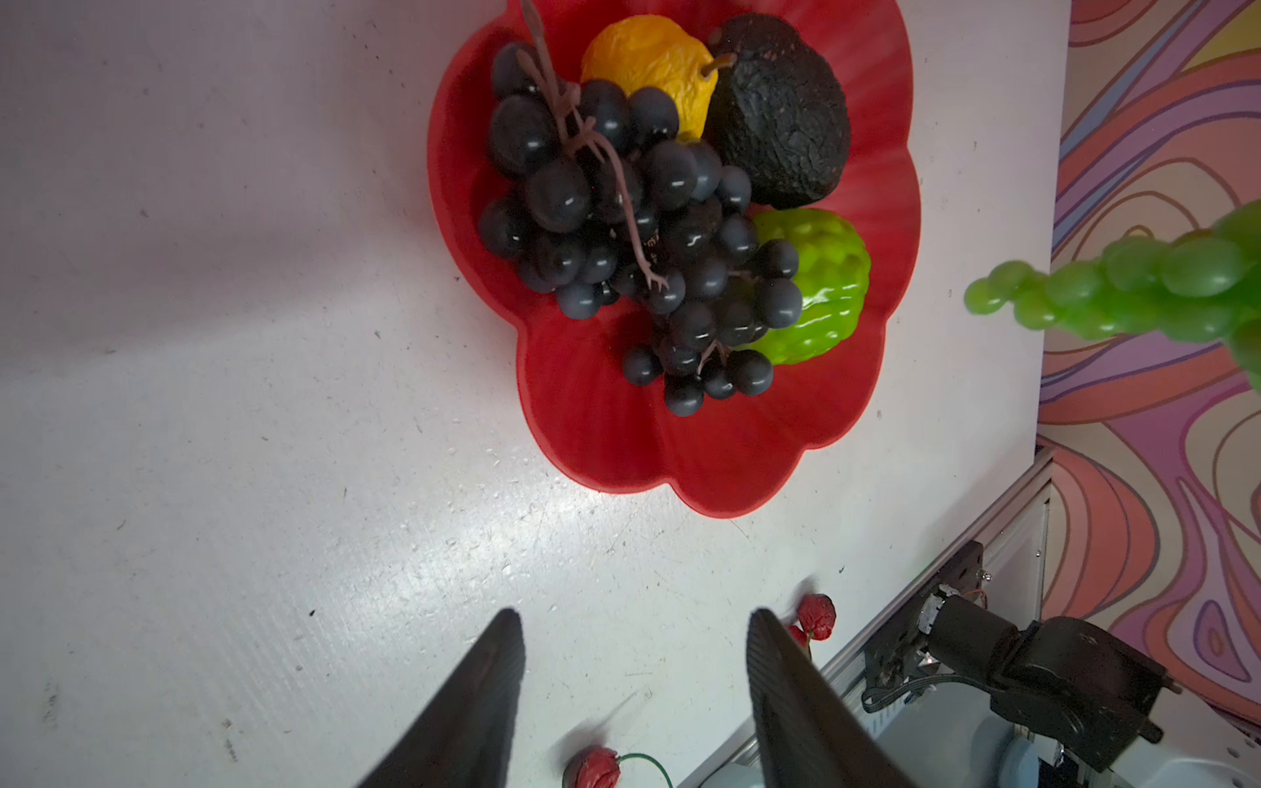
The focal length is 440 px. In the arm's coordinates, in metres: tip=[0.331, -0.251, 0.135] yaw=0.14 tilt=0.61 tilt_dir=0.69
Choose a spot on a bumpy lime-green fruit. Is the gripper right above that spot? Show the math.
Bumpy lime-green fruit: at (834, 272)
Where the gripper would land: (487, 468)
Gap right in the picture ~ 0.131 m
Gap up in the picture ~ 0.081 m
Picture right, in the arm's axes = (cos(yaw), sin(yaw)) = (cos(0.14), sin(0.14)) = (0.990, 0.140)
Picture up, in the arm's axes = (-sin(yaw), cos(yaw)) = (-0.140, 0.990)
Move = gap right * picture right + gap up * picture up = 0.131 * (0.990, 0.140) + 0.081 * (-0.140, 0.990) = (0.118, 0.099) m
Goal = tip + move = (0.331, -0.251) + (0.118, 0.099) = (0.449, -0.152) m
Distance to move = sqrt(0.118**2 + 0.099**2) = 0.154 m
Lined up (within 0.02 m)? 0.154 >= 0.02, so no
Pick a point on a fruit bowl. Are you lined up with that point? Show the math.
Fruit bowl: at (606, 431)
Where the gripper would land: (487, 468)
Gap right in the picture ~ 0.042 m
Gap up in the picture ~ 0.018 m
Picture right, in the arm's axes = (cos(yaw), sin(yaw)) = (cos(0.14), sin(0.14)) = (0.990, 0.140)
Picture up, in the arm's axes = (-sin(yaw), cos(yaw)) = (-0.140, 0.990)
Move = gap right * picture right + gap up * picture up = 0.042 * (0.990, 0.140) + 0.018 * (-0.140, 0.990) = (0.039, 0.024) m
Goal = tip + move = (0.331, -0.251) + (0.039, 0.024) = (0.370, -0.227) m
Distance to move = sqrt(0.039**2 + 0.024**2) = 0.046 m
Lined up (within 0.02 m)? 0.046 >= 0.02, so no
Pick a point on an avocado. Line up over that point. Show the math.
Avocado: at (777, 127)
Where the gripper would land: (487, 468)
Gap right in the picture ~ 0.111 m
Gap up in the picture ~ 0.137 m
Picture right, in the arm's axes = (cos(yaw), sin(yaw)) = (cos(0.14), sin(0.14)) = (0.990, 0.140)
Picture up, in the arm's axes = (-sin(yaw), cos(yaw)) = (-0.140, 0.990)
Move = gap right * picture right + gap up * picture up = 0.111 * (0.990, 0.140) + 0.137 * (-0.140, 0.990) = (0.091, 0.151) m
Goal = tip + move = (0.331, -0.251) + (0.091, 0.151) = (0.422, -0.100) m
Distance to move = sqrt(0.091**2 + 0.151**2) = 0.176 m
Already lined up (within 0.02 m)? 0.176 >= 0.02, so no
